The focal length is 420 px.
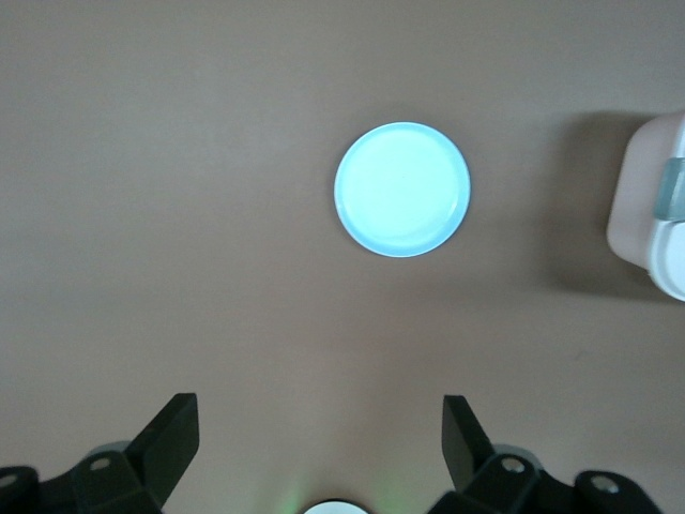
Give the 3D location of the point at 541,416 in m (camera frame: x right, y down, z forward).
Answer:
(0.311, 0.246, 0.656)

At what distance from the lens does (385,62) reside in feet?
1.82

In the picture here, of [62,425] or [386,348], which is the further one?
[62,425]

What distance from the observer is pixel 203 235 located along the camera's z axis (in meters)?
0.62

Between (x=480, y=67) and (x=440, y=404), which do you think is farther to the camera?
(x=440, y=404)

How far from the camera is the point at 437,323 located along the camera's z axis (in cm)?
63.1

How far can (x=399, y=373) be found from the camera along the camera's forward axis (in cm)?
65.0

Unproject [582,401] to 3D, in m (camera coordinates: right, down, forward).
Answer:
(0.373, 0.219, 0.648)

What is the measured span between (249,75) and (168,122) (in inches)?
5.28

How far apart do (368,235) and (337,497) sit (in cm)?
45.6

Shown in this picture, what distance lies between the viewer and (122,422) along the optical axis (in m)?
0.69

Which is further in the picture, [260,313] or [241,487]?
[241,487]

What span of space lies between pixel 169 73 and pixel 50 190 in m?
0.25

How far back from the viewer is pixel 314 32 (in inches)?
21.72

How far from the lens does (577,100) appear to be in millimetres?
556

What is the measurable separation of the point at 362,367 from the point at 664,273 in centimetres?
41.0

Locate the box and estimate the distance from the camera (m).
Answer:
[648, 214], 0.478 m

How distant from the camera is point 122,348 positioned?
2.168 feet
